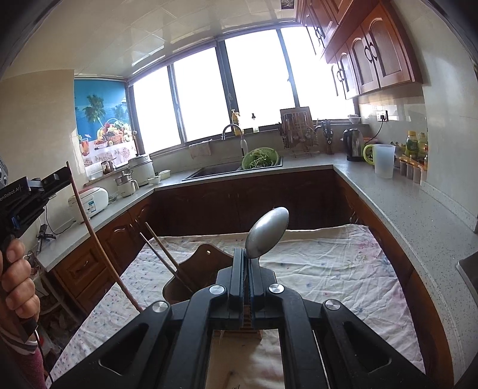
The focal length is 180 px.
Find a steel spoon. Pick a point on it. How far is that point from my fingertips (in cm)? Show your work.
Where the fingertips would meet: pixel (244, 256), depth ≈ 12.9 cm
Steel spoon: pixel (267, 232), depth ≈ 10.5 cm
Ahead = object depth - fingertip depth = 10.5 - 12.9 = -2.4 cm
Right of the fingertips ≈ 1.3 cm
Down from the fingertips ≈ -2.1 cm
Distance = √(ahead² + right² + down²) = √((-2.4)² + 1.3² + (-2.1)²) = 3.4 cm
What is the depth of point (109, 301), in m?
0.38
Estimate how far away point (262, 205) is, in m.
1.32
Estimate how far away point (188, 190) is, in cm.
138.7
